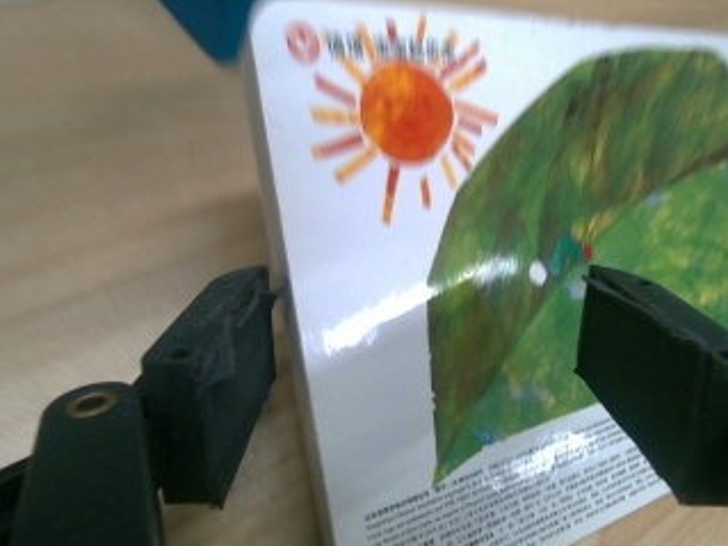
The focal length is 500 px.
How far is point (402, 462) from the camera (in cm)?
8.8
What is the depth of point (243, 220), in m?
0.137
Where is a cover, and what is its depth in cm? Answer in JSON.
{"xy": [500, 149], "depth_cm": 10.2}
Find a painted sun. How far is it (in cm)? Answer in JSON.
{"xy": [405, 119], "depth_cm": 9.4}
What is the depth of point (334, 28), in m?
0.088
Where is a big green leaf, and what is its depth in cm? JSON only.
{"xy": [621, 142], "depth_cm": 12.0}
